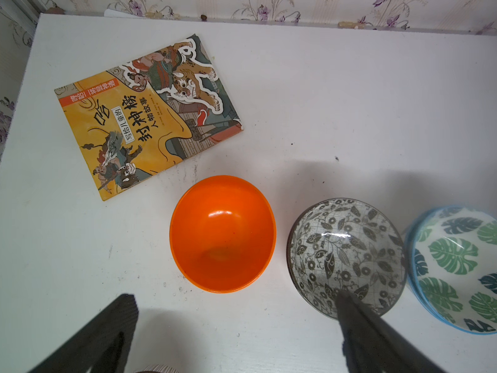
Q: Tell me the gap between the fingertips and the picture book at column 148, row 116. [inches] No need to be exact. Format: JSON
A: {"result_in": 12}
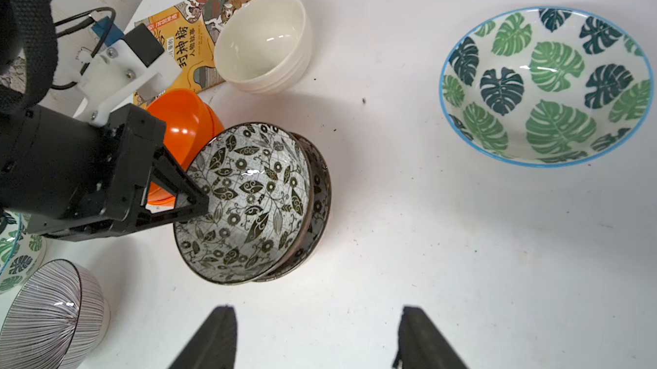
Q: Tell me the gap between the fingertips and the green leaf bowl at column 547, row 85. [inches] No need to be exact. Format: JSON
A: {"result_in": 11}
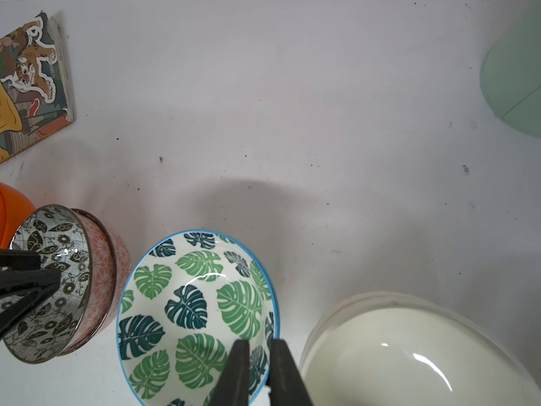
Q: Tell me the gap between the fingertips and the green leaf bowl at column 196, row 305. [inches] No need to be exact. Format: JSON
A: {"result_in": 6}
